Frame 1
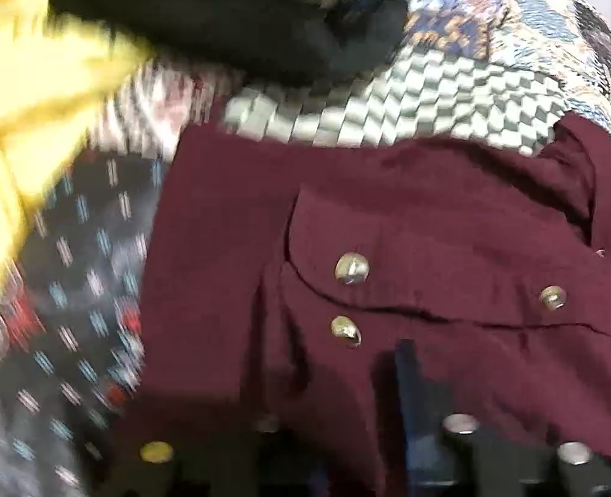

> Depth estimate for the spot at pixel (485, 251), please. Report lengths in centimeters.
15.5 centimeters.
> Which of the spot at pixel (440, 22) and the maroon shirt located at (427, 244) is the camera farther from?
The spot at pixel (440, 22).
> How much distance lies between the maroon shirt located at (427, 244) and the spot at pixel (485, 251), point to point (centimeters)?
3.0 centimeters.
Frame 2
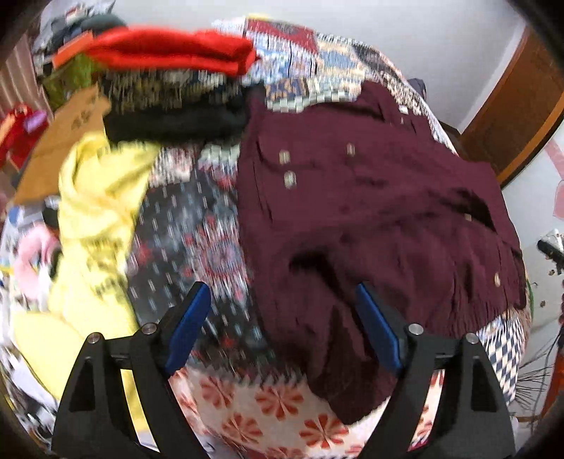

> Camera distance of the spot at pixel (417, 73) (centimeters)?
114.8 centimeters.
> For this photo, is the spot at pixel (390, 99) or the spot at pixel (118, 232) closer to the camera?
The spot at pixel (118, 232).
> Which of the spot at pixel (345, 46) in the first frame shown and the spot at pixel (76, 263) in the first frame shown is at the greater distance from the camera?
The spot at pixel (345, 46) in the first frame shown.
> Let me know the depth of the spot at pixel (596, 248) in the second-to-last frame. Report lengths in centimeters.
18.8 centimeters.
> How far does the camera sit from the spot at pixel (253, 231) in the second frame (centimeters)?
20.7 centimeters.
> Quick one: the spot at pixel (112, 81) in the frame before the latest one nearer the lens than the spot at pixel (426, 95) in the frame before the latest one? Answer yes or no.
Yes.
